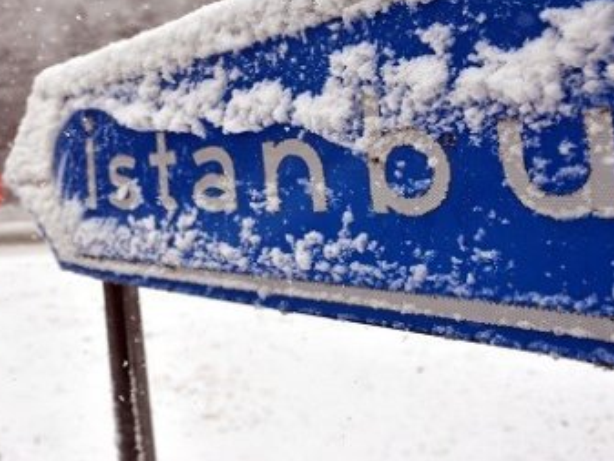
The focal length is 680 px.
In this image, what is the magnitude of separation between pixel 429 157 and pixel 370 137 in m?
0.08

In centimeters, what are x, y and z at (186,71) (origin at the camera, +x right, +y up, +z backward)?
(-20, 27, -112)

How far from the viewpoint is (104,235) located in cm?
139

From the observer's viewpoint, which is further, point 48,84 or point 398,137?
point 48,84

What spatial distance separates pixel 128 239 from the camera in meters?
1.33

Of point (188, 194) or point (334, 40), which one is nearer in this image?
point (334, 40)

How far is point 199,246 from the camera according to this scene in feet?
3.84

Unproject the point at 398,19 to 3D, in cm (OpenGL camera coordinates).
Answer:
(10, 24, -80)

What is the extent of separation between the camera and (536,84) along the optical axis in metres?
0.69

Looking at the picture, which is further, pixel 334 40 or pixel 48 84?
pixel 48 84

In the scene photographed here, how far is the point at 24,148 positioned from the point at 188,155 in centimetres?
60

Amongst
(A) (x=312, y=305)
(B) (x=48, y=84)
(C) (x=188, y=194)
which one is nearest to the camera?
(A) (x=312, y=305)

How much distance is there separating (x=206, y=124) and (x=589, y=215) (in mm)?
616

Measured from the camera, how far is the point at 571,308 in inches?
27.9

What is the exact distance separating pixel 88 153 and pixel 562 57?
3.32 feet

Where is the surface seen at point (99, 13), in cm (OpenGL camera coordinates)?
(-1371, 1440, -4302)

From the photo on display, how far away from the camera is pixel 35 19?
143ft

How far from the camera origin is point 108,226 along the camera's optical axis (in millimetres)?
1378

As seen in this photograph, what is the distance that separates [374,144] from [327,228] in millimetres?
148

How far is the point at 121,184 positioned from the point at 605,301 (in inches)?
36.1

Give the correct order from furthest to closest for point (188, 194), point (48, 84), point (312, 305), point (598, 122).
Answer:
1. point (48, 84)
2. point (188, 194)
3. point (312, 305)
4. point (598, 122)

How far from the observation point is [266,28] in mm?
964

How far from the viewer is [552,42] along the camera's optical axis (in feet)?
2.19
